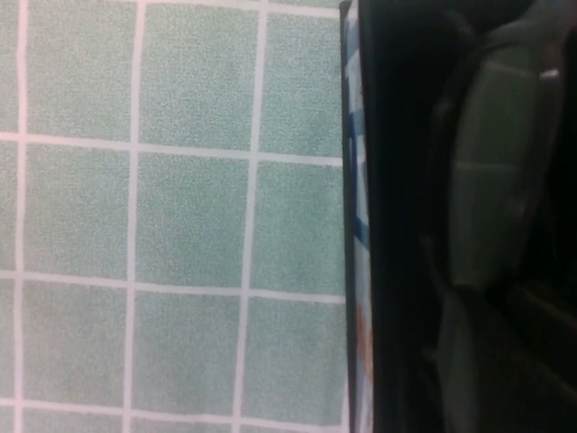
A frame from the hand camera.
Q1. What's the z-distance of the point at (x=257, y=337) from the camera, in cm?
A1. Maybe 20.3 cm.

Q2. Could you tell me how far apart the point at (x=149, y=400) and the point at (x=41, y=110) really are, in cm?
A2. The distance is about 11.2 cm.

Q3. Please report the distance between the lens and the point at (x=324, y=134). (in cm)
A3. I'd say 19.3 cm.

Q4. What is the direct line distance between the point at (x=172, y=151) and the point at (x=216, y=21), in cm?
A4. The distance is about 4.7 cm.

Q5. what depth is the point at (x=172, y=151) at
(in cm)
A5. It's roughly 19.4 cm from the lens.

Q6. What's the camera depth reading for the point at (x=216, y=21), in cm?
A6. 18.8 cm or so.

